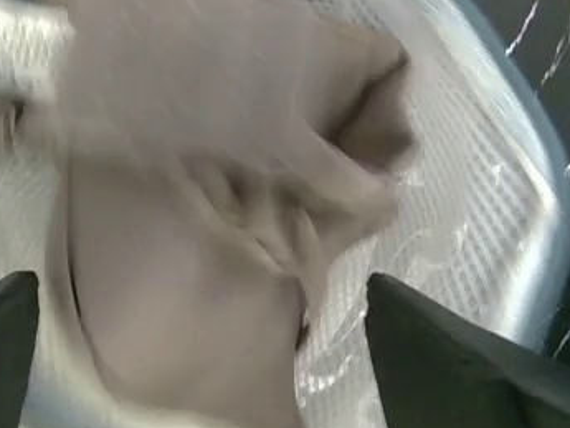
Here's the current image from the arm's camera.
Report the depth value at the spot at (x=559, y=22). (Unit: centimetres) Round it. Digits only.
32

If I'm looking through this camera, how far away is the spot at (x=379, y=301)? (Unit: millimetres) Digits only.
145

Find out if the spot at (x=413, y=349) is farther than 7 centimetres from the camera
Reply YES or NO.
YES

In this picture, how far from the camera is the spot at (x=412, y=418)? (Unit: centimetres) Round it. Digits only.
12

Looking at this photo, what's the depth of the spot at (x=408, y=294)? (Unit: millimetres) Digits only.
131

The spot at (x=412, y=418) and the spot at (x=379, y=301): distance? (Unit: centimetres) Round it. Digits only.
3

